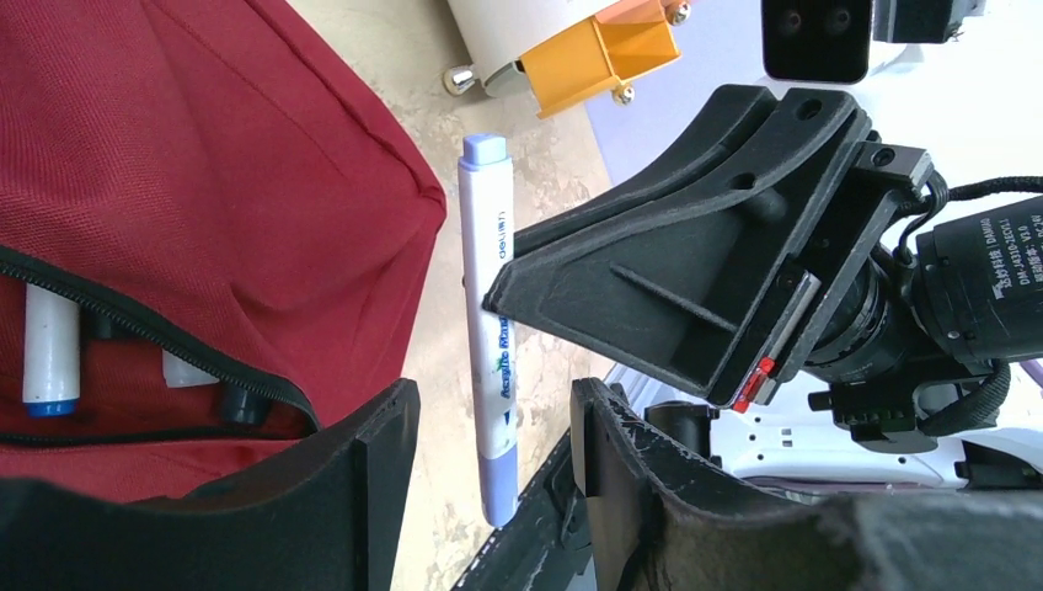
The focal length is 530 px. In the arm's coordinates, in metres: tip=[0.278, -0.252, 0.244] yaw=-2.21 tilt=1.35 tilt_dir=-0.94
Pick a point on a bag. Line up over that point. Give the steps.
Bag: at (266, 175)
Spot straight below the gripper: (501, 390)
Gap right in the image ≈ -0.019 m
Gap up in the image ≈ 0.121 m
Image right, in the arm's axes = (cos(yaw), sin(yaw)) = (cos(-2.21), sin(-2.21)) = (-0.597, -0.803)
Image up, in the arm's axes = (-sin(yaw), cos(yaw)) = (0.803, -0.597)
Move = gap right · image right + gap up · image up = -0.019 · (-0.597, -0.803) + 0.121 · (0.803, -0.597) = (0.109, -0.057) m
Target = tip + move = (0.278, -0.252) + (0.109, -0.057) = (0.387, -0.309) m
Length of the move = √(0.109² + (-0.057)²) = 0.123 m
Already lined up (within 0.02 m)? 0.123 ≥ 0.02, so no
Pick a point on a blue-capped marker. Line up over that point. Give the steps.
Blue-capped marker: at (487, 169)
Spot straight below the gripper: (501, 390)
Gap right in the image ≈ -0.037 m
Gap up in the image ≈ 0.043 m
Image right, in the arm's axes = (cos(yaw), sin(yaw)) = (cos(-2.21), sin(-2.21)) = (-0.597, -0.803)
Image up, in the arm's axes = (-sin(yaw), cos(yaw)) = (0.803, -0.597)
Move = gap right · image right + gap up · image up = -0.037 · (-0.597, -0.803) + 0.043 · (0.803, -0.597) = (0.057, 0.004) m
Target = tip + move = (0.278, -0.252) + (0.057, 0.004) = (0.335, -0.248) m
Length of the move = √(0.057² + 0.004²) = 0.057 m
Already lined up (within 0.02 m)? 0.057 ≥ 0.02, so no
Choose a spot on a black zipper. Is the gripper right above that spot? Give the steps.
Black zipper: at (99, 301)
Spot straight below the gripper: (501, 390)
Gap right in the image ≈ -0.074 m
Gap up in the image ≈ 0.028 m
Image right, in the arm's axes = (cos(yaw), sin(yaw)) = (cos(-2.21), sin(-2.21)) = (-0.597, -0.803)
Image up, in the arm's axes = (-sin(yaw), cos(yaw)) = (0.803, -0.597)
Move = gap right · image right + gap up · image up = -0.074 · (-0.597, -0.803) + 0.028 · (0.803, -0.597) = (0.067, 0.043) m
Target = tip + move = (0.278, -0.252) + (0.067, 0.043) = (0.345, -0.209) m
Length of the move = √(0.067² + 0.043²) = 0.080 m
Lined up (within 0.02 m)? 0.080 ≥ 0.02, so no
